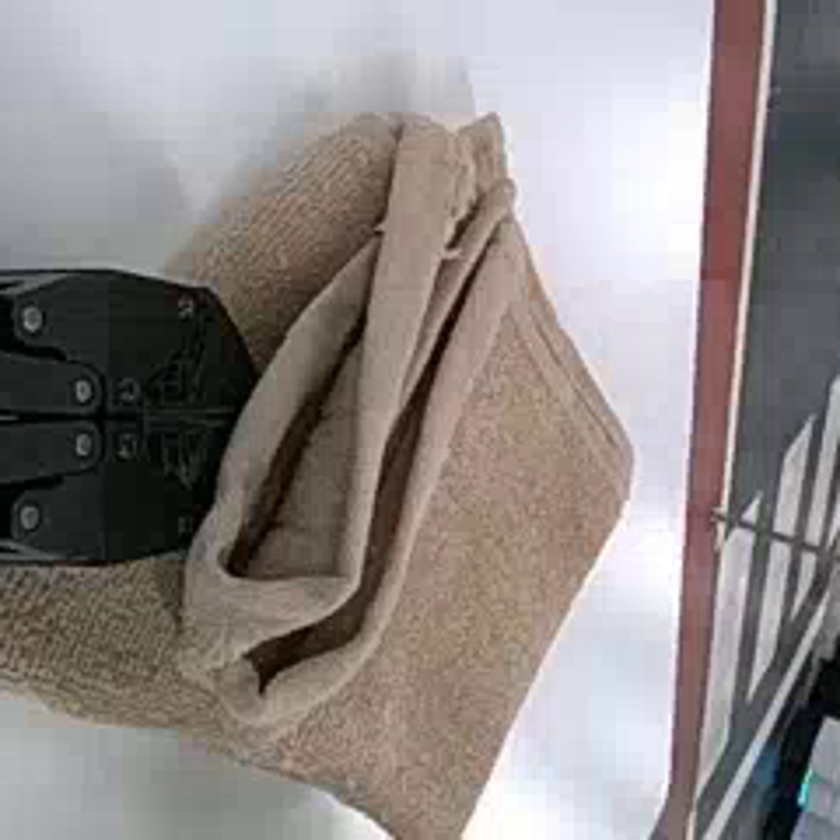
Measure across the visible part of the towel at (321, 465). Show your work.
Actual span: about 21.5 cm
Edges: (188, 735), (492, 120)
Apparent span = sqrt((492 - 188)^2 + (735 - 120)^2) = 686 px
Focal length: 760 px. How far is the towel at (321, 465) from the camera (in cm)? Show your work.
Distance = focal length * actual span / apparent span = 760 * 21.5 / 686 = 23.8 cm
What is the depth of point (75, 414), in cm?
15.3
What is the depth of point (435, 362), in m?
0.230
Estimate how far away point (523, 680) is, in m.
0.346
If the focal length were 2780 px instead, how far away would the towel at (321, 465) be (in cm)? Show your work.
Distance = focal length * actual span / apparent span = 2780 * 21.5 / 686 = 87.1 cm
